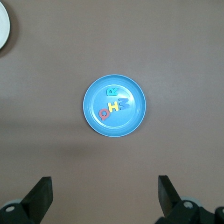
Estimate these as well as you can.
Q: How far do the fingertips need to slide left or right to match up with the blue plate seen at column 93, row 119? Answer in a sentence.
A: The horizontal offset in the image from the tool tip to the blue plate seen at column 93, row 119 is 6.3 centimeters to the left.
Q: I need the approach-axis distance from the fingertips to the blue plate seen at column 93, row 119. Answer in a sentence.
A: The forward distance from the fingertips along the gripper's pointing direction to the blue plate seen at column 93, row 119 is 42.1 centimeters.
